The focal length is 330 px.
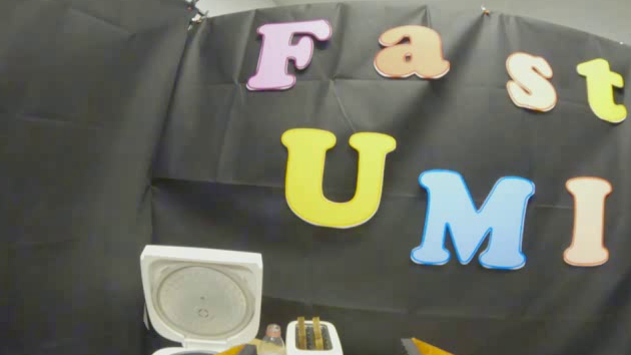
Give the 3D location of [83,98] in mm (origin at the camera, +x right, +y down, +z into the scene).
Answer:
(-782, -325, 850)

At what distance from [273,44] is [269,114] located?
1.200 ft

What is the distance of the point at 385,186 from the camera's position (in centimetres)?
96.8

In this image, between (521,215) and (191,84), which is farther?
(191,84)

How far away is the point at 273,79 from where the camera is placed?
1156 millimetres

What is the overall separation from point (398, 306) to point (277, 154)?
686mm

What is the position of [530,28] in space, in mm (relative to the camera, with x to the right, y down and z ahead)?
(782, -664, 879)

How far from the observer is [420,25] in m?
1.021

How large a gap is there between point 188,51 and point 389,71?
0.929 meters

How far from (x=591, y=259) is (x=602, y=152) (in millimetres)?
407

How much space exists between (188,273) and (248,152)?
1.975ft

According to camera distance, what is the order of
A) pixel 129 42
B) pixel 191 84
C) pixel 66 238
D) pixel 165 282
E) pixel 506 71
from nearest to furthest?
pixel 165 282
pixel 66 238
pixel 506 71
pixel 129 42
pixel 191 84

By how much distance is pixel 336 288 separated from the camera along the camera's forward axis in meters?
0.967

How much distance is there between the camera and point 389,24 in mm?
1061

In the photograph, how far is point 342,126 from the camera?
1034 mm

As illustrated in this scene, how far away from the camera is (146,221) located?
44.43 inches

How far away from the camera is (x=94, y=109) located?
901 millimetres

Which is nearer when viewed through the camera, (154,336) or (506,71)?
(506,71)

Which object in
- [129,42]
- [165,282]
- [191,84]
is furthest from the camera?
[191,84]

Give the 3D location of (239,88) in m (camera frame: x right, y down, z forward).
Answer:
(-0.293, -0.394, 1.179)

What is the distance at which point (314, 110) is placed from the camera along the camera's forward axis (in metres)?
1.072

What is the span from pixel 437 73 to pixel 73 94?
120.7cm

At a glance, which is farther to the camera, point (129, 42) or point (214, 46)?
point (214, 46)
